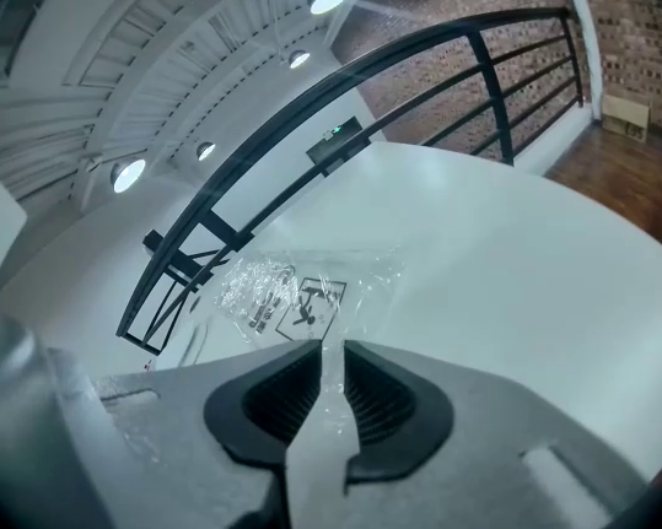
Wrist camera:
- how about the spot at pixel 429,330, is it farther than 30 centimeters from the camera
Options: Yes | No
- No
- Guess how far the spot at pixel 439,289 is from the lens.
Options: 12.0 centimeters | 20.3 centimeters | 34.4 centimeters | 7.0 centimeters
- 12.0 centimeters
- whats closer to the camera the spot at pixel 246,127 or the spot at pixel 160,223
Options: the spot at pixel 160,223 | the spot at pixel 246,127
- the spot at pixel 160,223
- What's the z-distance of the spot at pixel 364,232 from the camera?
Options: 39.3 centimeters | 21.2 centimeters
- 21.2 centimeters
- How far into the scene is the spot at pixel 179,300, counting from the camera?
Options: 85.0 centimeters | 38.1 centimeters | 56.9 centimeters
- 85.0 centimeters
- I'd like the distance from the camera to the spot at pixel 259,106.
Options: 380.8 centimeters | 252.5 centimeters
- 380.8 centimeters
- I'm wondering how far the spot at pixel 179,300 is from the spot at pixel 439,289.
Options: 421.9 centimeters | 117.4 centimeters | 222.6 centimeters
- 117.4 centimeters
